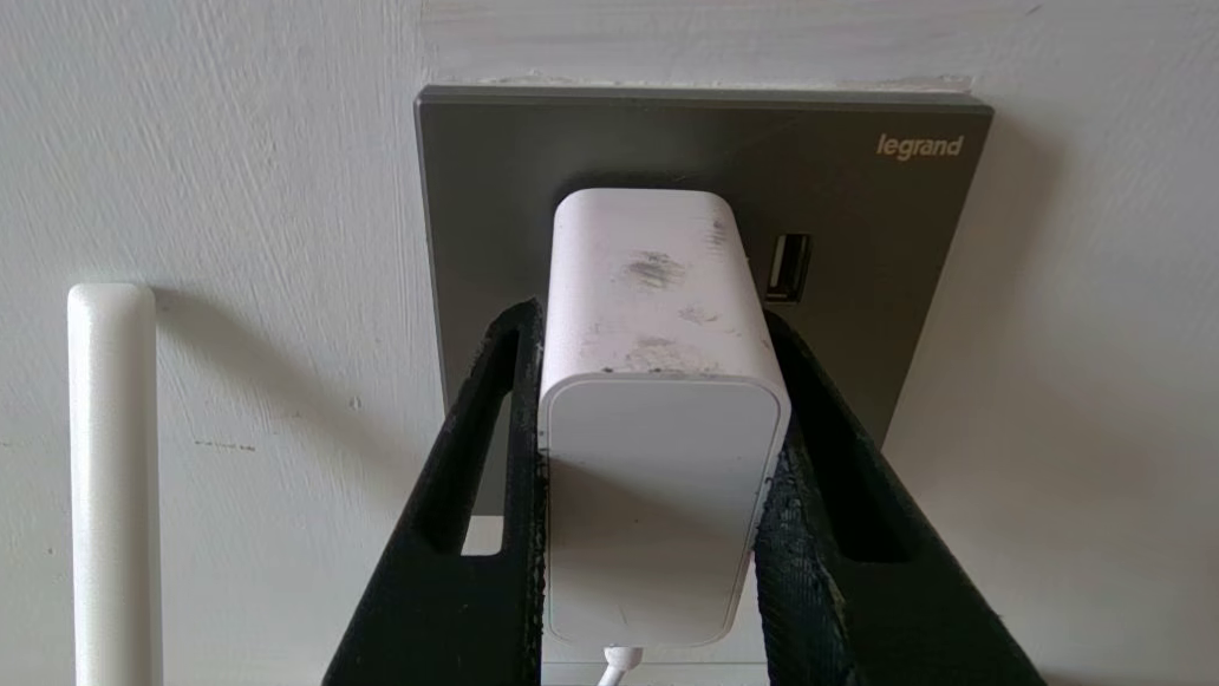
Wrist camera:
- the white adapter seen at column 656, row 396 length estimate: 0.071 m
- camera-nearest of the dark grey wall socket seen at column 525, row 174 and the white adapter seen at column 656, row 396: the white adapter
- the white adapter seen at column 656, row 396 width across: 0.031 m
